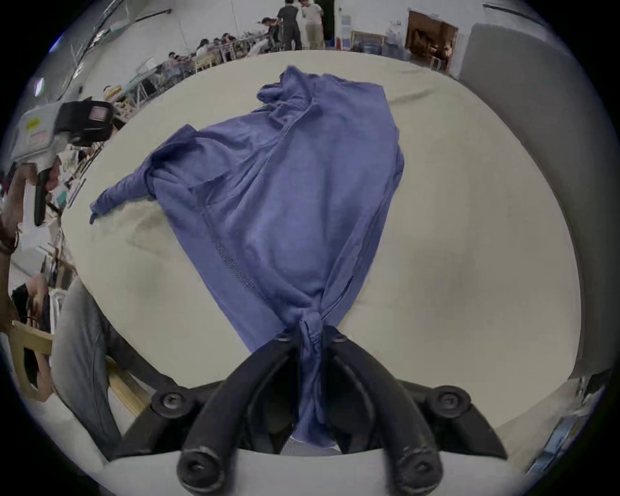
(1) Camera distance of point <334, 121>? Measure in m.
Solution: About 0.148 meters.
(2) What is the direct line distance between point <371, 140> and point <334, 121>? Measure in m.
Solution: About 0.041 meters.
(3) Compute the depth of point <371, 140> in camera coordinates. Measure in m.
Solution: About 0.141 meters.
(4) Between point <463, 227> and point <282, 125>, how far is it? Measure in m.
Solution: About 0.209 meters.
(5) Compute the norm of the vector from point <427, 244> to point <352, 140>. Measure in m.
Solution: About 0.115 meters.
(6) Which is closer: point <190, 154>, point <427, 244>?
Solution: Point <427, 244>.
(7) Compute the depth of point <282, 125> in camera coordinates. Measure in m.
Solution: About 0.149 meters.
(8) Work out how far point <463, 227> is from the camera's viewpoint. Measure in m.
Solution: About 0.146 meters.
